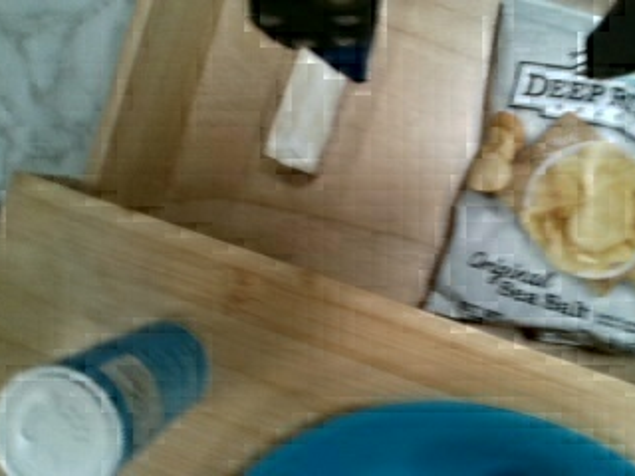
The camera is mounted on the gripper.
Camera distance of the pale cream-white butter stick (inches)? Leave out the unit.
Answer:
13
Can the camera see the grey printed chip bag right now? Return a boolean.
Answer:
true
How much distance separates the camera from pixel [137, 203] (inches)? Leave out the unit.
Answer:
14
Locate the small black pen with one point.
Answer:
no small black pen in this image
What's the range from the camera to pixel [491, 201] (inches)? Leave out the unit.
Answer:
13
